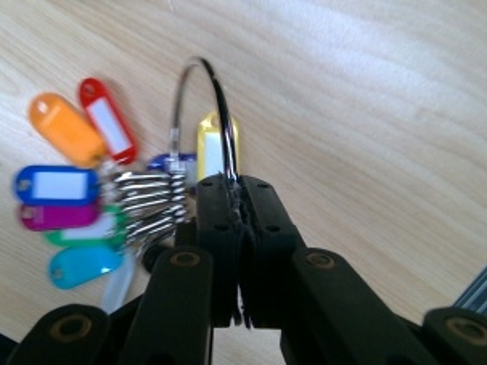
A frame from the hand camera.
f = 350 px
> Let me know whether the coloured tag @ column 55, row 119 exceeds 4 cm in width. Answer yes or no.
no
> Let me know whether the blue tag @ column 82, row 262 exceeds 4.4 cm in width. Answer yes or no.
no
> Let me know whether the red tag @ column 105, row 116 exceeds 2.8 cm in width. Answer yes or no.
no
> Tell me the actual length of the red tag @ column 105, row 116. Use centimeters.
4.7
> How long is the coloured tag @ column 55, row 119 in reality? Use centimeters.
4.6
